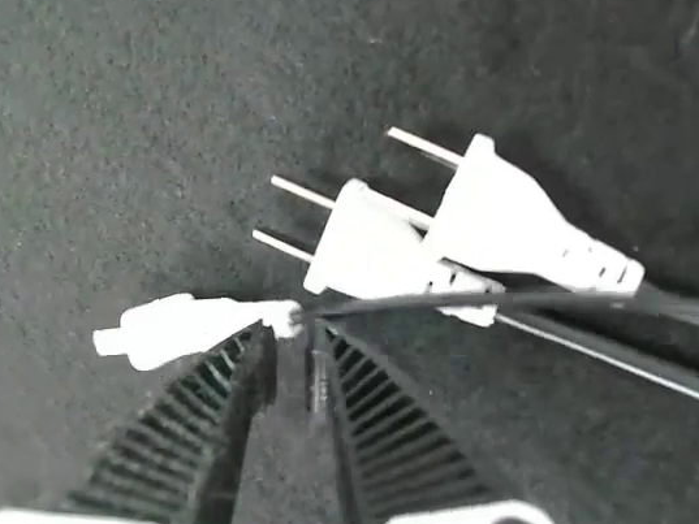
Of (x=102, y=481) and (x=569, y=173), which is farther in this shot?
(x=569, y=173)

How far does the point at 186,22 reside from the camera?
134 mm

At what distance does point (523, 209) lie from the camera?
0.372ft

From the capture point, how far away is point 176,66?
5.43 inches

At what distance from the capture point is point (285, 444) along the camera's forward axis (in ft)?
0.51

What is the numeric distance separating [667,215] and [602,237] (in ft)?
0.04

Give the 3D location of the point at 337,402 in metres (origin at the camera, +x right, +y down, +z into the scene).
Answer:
(-0.002, 0.025, 0.105)

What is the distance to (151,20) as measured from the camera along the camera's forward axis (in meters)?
0.14

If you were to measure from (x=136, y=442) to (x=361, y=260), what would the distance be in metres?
0.06

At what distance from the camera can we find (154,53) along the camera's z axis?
0.457ft

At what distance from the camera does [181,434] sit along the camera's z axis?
0.09 m

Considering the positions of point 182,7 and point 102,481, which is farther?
point 182,7

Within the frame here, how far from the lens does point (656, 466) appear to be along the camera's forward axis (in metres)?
0.12

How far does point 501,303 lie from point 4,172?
0.14 m

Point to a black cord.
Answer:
[454,302]

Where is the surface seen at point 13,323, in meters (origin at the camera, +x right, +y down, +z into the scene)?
(-0.106, 0.019, 0.182)

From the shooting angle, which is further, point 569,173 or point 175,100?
point 175,100

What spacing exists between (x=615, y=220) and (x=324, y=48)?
0.219 feet
